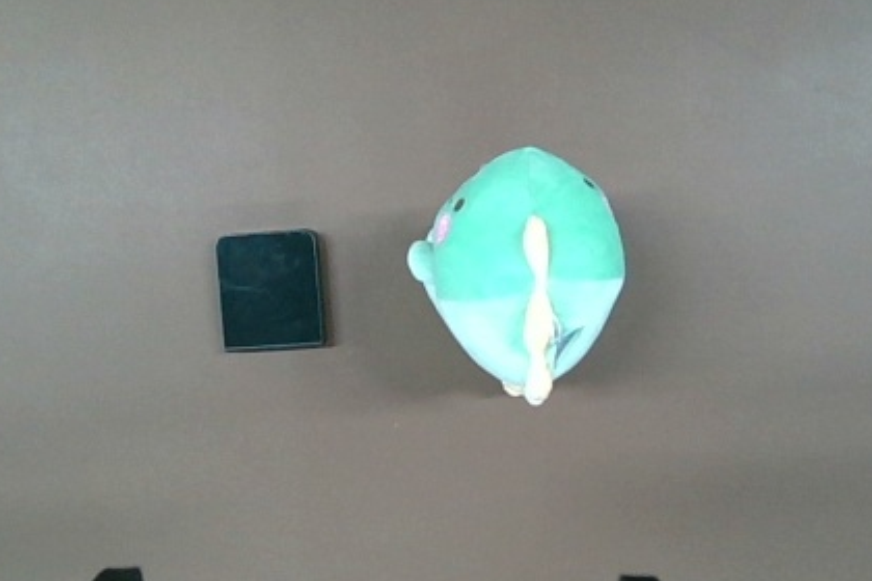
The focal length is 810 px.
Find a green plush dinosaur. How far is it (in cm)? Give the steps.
Position in the image: (522, 258)
Edge pixels: (459, 340), (598, 190)
Size in the image = √((598 - 459)² + (340 - 190)²) = 205 px
Physical size ≈ 10.9 cm
Depth = focal length · physical size / size in the image = 810 · 10.9 / 205 = 43.1 cm
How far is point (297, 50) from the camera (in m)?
0.571
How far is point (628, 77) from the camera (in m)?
0.566
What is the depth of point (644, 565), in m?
0.598
